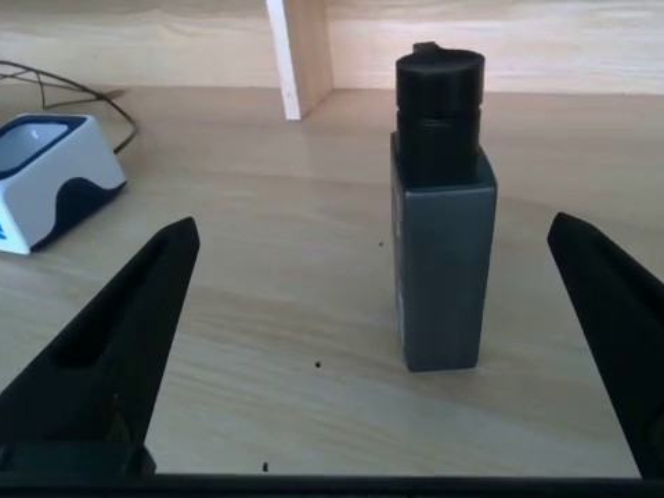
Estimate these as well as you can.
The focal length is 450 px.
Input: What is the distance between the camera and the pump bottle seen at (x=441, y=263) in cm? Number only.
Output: 17.5
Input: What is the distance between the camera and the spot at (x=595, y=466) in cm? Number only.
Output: 17.6
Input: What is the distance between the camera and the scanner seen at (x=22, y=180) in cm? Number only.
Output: 32.8
